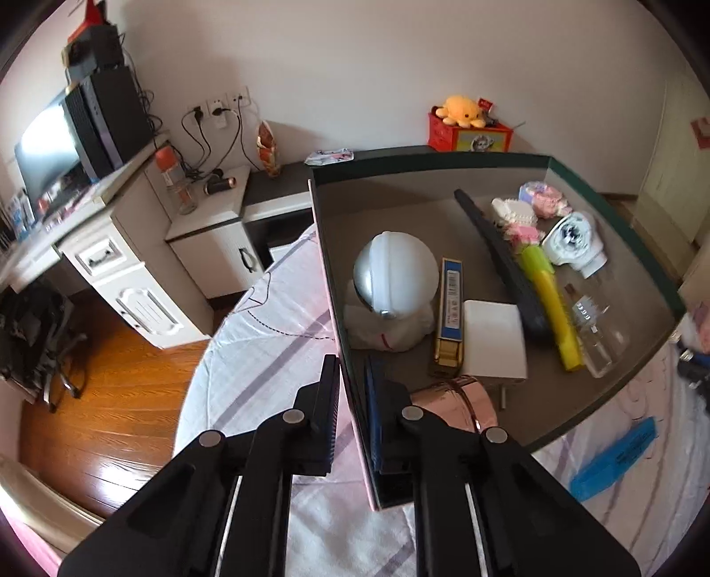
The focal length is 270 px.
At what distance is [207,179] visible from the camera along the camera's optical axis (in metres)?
0.946

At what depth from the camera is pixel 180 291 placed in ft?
2.854

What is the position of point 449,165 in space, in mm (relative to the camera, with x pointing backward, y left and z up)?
(-229, -96, 121)

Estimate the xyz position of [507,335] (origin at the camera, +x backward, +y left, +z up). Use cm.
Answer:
(-13.8, -9.2, -2.5)

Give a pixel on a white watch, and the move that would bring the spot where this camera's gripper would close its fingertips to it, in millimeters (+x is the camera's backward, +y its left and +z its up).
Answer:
[575,240], offset (-39, -192, 79)

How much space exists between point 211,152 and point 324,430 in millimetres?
1193

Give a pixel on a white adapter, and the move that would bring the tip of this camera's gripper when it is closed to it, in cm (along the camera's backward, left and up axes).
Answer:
(495, 340), offset (-0.7, -8.3, 0.8)

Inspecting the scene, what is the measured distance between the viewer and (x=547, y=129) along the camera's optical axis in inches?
41.48

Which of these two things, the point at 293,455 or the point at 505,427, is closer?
the point at 293,455

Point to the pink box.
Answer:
[364,460]

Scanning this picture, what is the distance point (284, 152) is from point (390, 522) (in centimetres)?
120.4

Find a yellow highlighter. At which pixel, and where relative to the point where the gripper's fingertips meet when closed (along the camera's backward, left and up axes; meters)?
[555, 306], offset (-0.018, -0.142, 0.025)

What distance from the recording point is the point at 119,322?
113.0cm

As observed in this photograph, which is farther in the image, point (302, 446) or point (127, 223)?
point (127, 223)

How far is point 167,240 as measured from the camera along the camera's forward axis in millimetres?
790

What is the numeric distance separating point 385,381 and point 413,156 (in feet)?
0.665

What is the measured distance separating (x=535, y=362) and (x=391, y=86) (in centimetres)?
115.1

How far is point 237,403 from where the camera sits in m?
0.150

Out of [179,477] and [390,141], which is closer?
[179,477]

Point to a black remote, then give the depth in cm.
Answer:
(502, 262), 16.1 cm

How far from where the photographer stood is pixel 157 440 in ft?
2.487

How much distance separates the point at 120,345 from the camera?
103.7 centimetres

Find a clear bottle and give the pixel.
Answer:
[601,337]
